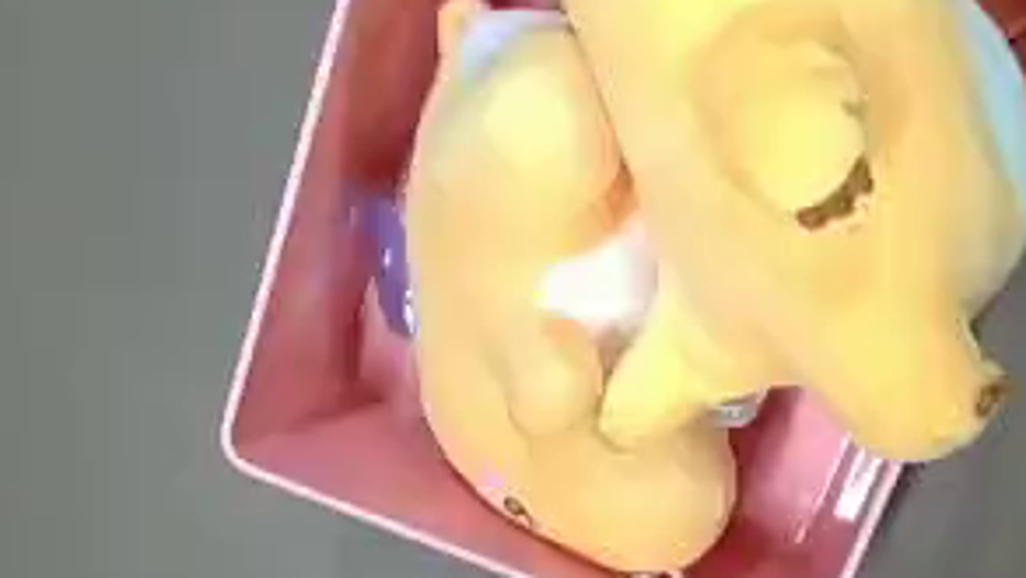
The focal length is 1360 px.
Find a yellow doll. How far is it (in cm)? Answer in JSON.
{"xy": [534, 264], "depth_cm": 44.8}
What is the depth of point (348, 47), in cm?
46.6
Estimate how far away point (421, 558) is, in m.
0.624
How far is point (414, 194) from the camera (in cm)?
47.3
